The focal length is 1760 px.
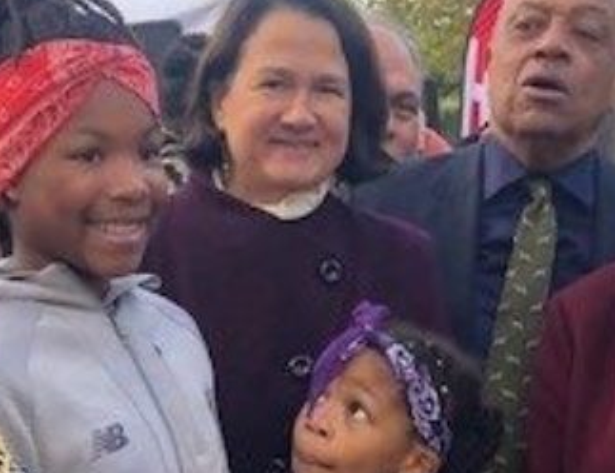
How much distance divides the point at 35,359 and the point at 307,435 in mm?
579

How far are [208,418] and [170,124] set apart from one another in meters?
1.49

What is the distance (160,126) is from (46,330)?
0.40 meters

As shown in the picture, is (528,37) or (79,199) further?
(528,37)

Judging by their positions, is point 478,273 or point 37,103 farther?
point 478,273

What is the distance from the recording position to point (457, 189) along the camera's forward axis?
11.7 feet

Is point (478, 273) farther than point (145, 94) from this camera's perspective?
Yes

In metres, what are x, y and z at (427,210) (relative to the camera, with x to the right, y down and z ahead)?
(0.24, -0.05, 3.60)

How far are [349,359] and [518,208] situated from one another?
64 centimetres

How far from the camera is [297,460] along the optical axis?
3.04m

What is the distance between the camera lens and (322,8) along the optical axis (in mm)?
3255

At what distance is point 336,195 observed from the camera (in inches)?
132

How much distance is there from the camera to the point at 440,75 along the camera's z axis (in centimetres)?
2002

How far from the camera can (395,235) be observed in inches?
131

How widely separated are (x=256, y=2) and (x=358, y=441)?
855mm

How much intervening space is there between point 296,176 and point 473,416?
1.74 feet

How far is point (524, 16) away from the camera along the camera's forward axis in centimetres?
350

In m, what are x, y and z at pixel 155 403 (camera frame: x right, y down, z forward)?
(-0.24, 0.26, 2.75)

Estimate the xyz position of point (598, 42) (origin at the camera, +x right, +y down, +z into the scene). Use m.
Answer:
(0.58, -0.38, 3.49)

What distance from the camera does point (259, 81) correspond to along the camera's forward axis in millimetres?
3192

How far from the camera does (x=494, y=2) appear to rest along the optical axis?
23.4 feet
